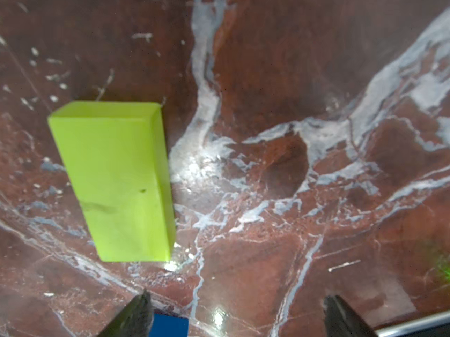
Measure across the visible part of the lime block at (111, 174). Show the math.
True size ~ 6.2 cm
Endpoints: (103, 101), (122, 262)
Apparent size = sqrt((122 - 103)**2 + (262 - 101)**2) = 162 px
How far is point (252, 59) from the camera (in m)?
0.077
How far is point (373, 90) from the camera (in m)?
0.084
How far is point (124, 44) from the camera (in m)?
0.073
